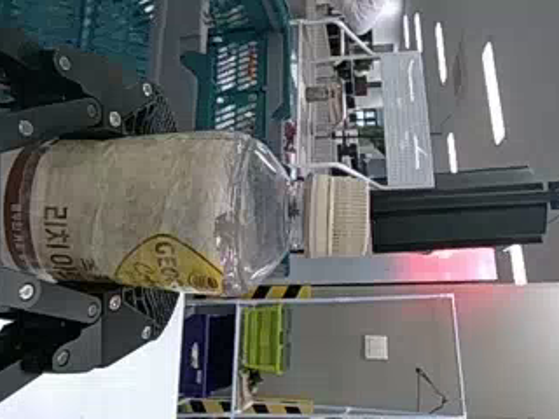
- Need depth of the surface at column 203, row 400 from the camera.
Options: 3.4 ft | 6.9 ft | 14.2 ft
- 6.9 ft
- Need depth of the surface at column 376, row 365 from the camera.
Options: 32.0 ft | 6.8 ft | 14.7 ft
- 6.8 ft
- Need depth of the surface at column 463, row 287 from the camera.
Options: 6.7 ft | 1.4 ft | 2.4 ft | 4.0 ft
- 6.7 ft
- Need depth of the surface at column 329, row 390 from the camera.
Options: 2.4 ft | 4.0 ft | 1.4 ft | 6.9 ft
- 6.9 ft
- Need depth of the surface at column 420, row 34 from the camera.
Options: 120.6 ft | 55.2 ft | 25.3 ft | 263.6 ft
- 25.3 ft
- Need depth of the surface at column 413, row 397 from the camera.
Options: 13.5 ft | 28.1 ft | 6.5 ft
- 6.5 ft
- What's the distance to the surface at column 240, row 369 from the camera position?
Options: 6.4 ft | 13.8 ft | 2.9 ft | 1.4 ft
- 6.4 ft
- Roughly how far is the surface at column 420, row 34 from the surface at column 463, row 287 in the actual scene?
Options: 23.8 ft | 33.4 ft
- 23.8 ft
